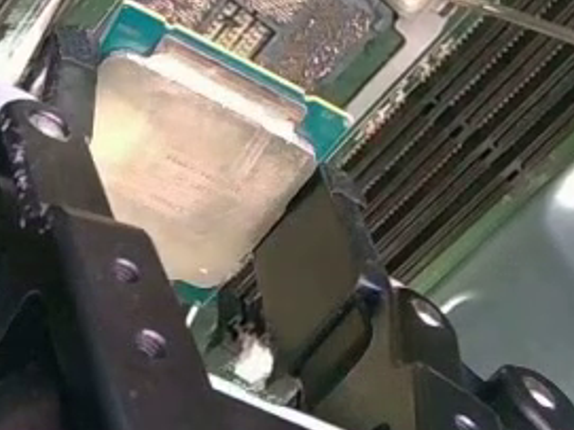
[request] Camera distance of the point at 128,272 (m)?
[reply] approximately 0.086 m
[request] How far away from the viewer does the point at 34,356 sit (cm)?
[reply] approximately 8.5 cm
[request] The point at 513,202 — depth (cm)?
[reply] approximately 22.9 cm
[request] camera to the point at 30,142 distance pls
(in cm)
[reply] approximately 10.2 cm
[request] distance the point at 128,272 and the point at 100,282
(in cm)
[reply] approximately 0.6 cm
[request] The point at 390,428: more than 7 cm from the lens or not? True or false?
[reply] true
